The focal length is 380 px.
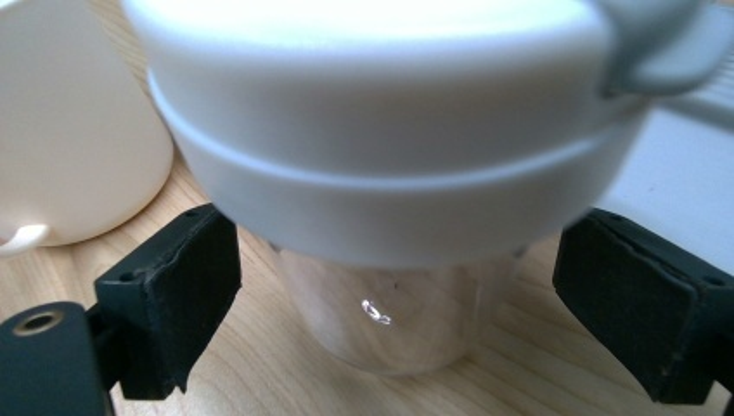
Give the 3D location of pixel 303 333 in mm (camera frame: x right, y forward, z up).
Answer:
(-22, 134, -45)

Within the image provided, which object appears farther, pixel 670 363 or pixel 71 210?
pixel 71 210

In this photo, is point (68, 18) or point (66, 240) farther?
point (66, 240)

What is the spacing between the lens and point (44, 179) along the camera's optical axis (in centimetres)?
13.8

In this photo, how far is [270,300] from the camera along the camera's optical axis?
0.466 feet

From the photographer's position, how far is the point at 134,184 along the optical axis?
0.165m

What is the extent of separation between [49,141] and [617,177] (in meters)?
0.214

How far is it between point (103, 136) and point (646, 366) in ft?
0.611

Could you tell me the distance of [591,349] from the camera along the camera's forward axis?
125 mm

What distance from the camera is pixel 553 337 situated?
0.128m

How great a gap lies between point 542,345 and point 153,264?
12.0 centimetres

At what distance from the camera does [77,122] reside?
0.459ft

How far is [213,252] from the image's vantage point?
8.2cm

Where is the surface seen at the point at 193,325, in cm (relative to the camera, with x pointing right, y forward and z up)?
(-3.4, 7.3, -2.3)

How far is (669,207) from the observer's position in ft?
0.457

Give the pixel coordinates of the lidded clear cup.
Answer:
(393, 215)

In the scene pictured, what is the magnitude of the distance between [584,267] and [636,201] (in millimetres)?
80
